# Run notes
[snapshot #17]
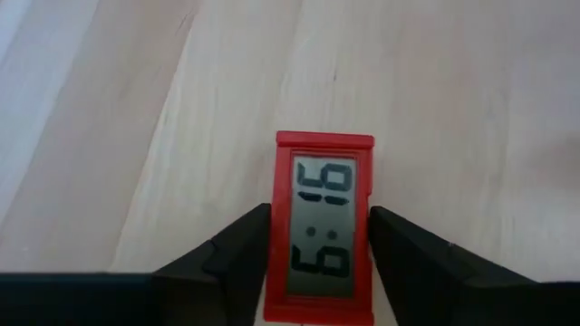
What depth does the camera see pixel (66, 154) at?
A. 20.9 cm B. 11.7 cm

B

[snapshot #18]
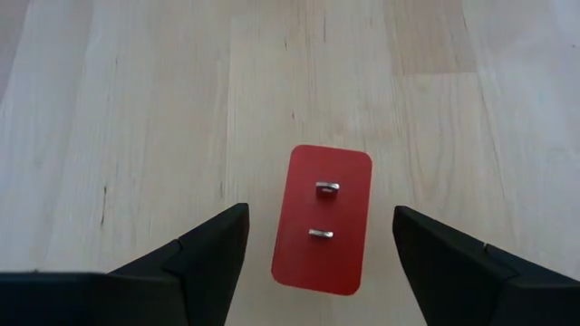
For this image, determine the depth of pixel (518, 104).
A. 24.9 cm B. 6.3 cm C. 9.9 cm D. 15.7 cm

D

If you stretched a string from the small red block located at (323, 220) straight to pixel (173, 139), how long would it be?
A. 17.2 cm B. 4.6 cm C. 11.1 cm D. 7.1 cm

C

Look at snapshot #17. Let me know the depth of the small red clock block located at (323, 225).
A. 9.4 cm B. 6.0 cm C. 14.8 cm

A

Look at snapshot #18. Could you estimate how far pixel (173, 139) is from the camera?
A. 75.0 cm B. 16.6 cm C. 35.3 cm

B

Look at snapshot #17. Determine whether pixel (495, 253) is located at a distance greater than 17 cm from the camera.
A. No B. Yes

A

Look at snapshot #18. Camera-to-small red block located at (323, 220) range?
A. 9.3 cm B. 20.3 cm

A

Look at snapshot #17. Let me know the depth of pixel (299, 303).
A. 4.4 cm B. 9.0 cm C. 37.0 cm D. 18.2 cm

B

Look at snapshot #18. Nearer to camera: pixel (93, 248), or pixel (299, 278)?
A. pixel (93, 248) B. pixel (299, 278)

B

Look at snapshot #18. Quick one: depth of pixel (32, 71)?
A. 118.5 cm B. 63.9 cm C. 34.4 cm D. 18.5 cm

D

